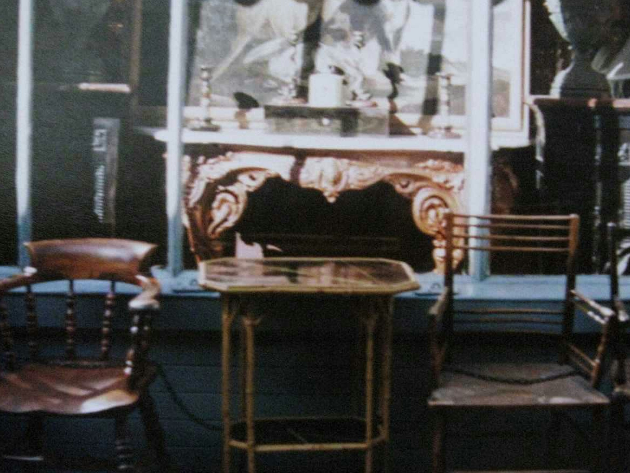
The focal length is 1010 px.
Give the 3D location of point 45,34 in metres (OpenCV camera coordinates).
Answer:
(-1.13, -0.84, 4.28)

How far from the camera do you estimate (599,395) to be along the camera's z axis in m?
3.56

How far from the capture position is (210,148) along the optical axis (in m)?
4.40

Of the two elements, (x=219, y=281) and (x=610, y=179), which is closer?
(x=219, y=281)

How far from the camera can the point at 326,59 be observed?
5.09 metres

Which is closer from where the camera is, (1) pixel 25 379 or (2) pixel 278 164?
(1) pixel 25 379

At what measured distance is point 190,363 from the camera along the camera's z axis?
4171 mm

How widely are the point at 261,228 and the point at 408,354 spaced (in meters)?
0.84

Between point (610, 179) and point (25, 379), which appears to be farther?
point (610, 179)

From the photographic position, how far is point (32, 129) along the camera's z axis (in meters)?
4.27

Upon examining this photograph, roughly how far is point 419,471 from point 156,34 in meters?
2.15

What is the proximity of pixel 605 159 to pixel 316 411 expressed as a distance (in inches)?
65.4

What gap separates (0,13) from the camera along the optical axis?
4285mm

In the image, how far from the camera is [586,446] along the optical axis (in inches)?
158

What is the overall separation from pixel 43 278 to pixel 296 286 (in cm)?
107

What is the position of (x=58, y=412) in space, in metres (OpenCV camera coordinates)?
(-0.84, 0.57, 3.29)

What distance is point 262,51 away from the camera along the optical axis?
5.02 m

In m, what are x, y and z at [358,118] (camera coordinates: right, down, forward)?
(0.20, -0.54, 4.61)

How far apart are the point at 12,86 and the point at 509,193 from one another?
2154 millimetres

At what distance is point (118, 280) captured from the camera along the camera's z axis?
3903 mm

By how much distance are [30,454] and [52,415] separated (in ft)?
2.66
